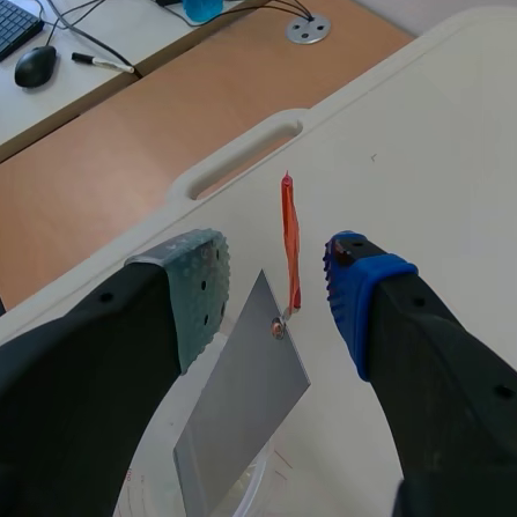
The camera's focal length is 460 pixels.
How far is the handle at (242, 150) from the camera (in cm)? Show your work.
Real span: about 12.8 cm
Edge pixels: (167, 198), (306, 111)
Span in the image = sqrt((306 - 167)^2 + (198 - 111)^2) = 164 px
Depth = focal length * real span / span in the image = 460 * 12.8 / 164 = 35.9 cm
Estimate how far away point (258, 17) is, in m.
0.803
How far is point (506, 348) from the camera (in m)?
0.253
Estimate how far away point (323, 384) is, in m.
0.258
